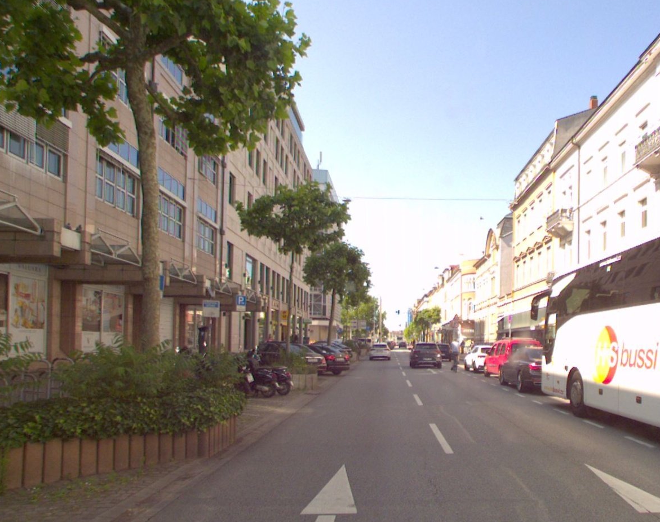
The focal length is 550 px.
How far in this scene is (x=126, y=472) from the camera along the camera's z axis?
666cm

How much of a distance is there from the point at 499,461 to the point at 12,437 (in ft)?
18.1

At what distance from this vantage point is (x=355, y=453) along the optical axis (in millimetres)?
7327

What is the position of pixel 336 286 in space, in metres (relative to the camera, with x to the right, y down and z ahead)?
(0.57, 1.43, 30.02)

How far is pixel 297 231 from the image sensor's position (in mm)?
19235

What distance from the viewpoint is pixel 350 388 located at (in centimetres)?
1852

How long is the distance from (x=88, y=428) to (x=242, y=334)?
123 feet

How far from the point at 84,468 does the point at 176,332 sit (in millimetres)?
25061

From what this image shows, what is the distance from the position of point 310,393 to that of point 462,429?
8.74 meters

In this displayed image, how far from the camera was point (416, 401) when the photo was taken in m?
13.9

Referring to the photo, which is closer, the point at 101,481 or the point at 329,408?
the point at 101,481

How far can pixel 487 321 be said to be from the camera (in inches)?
2553

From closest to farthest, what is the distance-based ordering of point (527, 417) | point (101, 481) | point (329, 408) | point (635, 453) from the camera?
1. point (101, 481)
2. point (635, 453)
3. point (527, 417)
4. point (329, 408)

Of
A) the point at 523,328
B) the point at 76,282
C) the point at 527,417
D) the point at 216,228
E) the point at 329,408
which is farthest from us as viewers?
the point at 523,328

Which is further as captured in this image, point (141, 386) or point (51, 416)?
point (141, 386)

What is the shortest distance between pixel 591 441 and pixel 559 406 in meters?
5.19

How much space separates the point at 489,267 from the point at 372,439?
6067 cm

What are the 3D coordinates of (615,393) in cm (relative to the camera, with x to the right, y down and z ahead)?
(513, 229, 893)

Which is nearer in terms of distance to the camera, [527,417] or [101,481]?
[101,481]

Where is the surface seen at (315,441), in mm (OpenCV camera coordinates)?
(-207, 2862, 8652)

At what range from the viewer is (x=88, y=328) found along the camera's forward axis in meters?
23.1

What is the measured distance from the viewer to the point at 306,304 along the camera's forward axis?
77.7 metres

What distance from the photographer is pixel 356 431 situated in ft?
30.7
